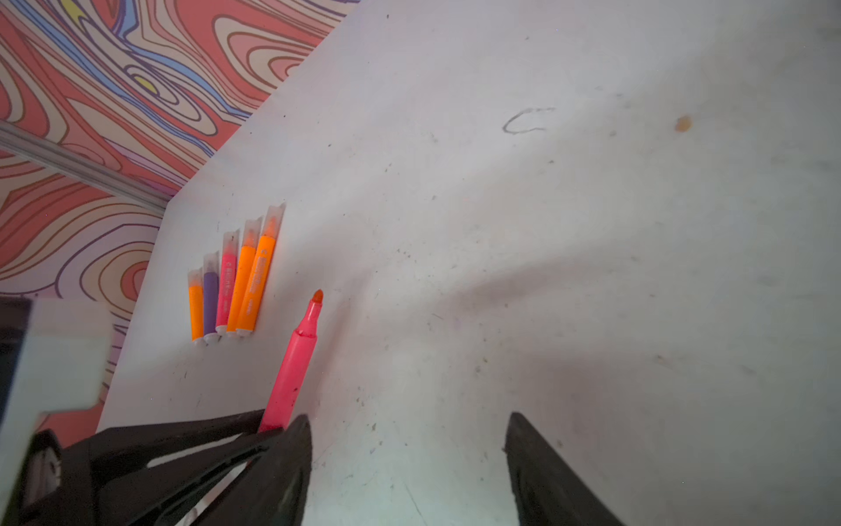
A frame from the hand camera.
Prompt: Dragging both straight at the camera, does the pink pen @ (302, 342) reach it before the pen cap @ (276, 211)? Format: JSON
Response: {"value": "yes"}

Prompt: Is the orange pen @ (249, 309) closer to the image's left edge than to its right edge? Format: JSON
Response: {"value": "yes"}

